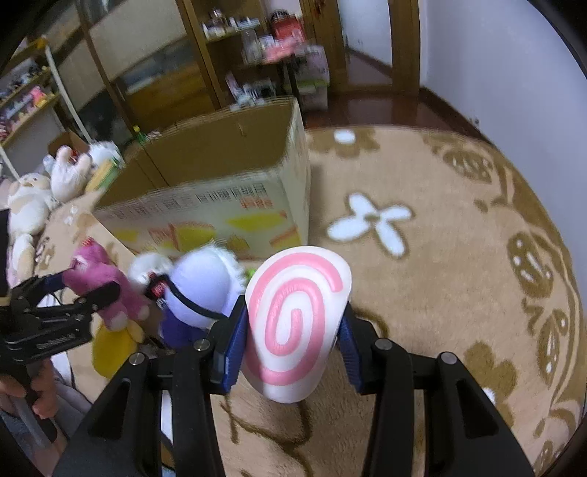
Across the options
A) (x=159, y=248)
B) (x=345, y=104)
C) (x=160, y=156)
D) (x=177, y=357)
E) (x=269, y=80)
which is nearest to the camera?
(x=177, y=357)

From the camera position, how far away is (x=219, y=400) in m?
0.162

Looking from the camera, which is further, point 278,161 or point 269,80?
point 269,80

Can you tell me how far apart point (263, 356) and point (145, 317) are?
6.82 inches

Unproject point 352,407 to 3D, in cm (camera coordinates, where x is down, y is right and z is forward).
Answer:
(12.8, 4.6, 13.8)

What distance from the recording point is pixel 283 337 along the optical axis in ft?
0.313

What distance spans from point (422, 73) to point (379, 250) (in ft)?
6.758

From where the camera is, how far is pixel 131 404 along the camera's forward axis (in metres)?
0.041

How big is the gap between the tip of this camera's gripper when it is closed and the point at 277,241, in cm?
8.9

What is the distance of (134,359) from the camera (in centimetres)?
6.0

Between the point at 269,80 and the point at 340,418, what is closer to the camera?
the point at 340,418

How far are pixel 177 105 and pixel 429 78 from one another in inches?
76.42

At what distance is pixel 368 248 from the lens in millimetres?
218

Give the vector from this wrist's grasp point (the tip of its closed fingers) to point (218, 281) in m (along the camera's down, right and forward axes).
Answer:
(-0.008, -0.057, 0.032)

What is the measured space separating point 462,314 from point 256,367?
185mm

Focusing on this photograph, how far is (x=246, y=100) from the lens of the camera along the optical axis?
106.7cm

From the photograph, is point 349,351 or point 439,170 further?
point 439,170

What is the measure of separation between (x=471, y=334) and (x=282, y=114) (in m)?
0.307

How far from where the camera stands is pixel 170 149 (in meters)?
0.277

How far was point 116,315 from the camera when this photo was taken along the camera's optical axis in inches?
6.04

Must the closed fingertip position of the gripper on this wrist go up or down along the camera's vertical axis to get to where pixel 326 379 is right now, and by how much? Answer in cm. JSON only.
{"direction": "down", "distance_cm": 7.4}

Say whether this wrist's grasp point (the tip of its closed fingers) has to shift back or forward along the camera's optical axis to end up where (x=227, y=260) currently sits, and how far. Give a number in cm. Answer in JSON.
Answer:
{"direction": "forward", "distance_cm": 4.5}

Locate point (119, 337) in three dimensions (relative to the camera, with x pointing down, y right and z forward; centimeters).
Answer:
(9.6, -17.8, 16.8)

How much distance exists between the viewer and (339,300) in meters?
0.097

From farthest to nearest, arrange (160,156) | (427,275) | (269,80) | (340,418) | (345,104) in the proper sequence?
(345,104), (269,80), (160,156), (427,275), (340,418)

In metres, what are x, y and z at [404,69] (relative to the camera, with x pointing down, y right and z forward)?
(-1.432, 0.915, 1.278)

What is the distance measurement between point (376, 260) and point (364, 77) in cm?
195.2
